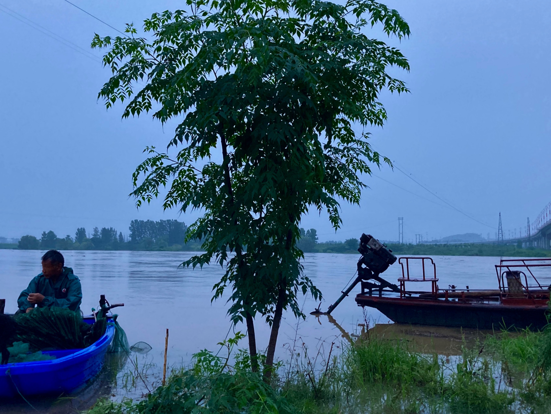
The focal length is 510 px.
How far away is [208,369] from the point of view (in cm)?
447

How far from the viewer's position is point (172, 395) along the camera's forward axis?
420 centimetres

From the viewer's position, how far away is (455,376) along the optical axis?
639cm

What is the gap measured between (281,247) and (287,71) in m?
1.82

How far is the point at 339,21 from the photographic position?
5399 millimetres

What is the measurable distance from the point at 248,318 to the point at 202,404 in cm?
119

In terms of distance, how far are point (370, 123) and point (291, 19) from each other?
1.64 m

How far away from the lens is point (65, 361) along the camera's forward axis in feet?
22.5

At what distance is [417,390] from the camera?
247 inches

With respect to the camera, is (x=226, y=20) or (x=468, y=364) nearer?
(x=226, y=20)

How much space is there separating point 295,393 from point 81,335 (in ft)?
12.5

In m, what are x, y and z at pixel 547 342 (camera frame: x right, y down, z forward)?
(3.00, 1.49, 5.65)

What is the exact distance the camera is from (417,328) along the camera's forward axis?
14.5 metres

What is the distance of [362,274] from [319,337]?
314 centimetres

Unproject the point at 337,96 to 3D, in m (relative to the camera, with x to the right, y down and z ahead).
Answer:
(0.66, -1.16, 5.34)

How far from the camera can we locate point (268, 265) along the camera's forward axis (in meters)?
5.32

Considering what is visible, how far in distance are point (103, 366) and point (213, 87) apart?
22.2ft

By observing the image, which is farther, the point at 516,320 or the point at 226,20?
the point at 516,320

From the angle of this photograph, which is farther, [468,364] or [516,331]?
[516,331]

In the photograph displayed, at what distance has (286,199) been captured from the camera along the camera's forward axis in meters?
5.38

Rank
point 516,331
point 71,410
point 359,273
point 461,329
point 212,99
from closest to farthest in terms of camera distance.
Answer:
point 212,99, point 71,410, point 461,329, point 516,331, point 359,273

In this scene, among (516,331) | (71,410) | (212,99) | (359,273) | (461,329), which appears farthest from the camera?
(359,273)

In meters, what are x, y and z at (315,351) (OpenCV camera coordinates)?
(0.85, 3.12, 10.96)
